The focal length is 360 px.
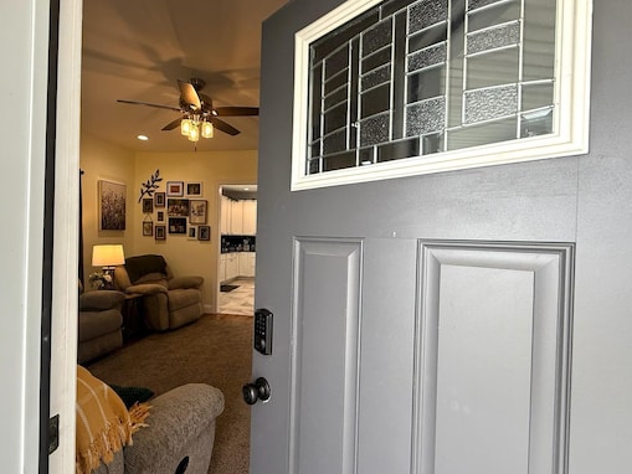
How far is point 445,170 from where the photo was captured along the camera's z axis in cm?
65

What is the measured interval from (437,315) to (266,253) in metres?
0.51

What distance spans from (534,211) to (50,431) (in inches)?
30.8

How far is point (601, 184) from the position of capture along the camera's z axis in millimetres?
494

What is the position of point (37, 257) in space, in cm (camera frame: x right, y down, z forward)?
(-38, 3, 45)

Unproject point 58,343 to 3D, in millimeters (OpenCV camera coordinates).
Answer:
(-392, 161, 510)

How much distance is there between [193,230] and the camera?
18.2ft

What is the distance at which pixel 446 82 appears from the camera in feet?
2.26

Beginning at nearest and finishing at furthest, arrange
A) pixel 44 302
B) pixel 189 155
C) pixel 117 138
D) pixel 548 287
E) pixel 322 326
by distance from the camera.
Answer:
pixel 44 302
pixel 548 287
pixel 322 326
pixel 117 138
pixel 189 155

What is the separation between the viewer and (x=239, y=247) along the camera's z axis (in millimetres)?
8844

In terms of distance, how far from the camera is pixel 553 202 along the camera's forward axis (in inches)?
21.0

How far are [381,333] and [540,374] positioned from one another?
0.27m

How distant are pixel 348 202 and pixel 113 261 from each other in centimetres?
440

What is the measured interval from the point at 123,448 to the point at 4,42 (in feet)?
3.94

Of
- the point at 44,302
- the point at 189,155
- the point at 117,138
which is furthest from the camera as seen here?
the point at 189,155

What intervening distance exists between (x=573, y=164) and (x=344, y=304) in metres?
0.48

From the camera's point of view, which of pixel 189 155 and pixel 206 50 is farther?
pixel 189 155

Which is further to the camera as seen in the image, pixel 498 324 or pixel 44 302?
pixel 498 324

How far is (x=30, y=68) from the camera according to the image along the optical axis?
429 mm

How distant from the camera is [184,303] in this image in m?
4.74

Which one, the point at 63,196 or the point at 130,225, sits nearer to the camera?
the point at 63,196

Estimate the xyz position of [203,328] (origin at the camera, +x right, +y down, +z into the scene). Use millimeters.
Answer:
(-1560, 1249, 4755)

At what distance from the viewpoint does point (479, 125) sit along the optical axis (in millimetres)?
643
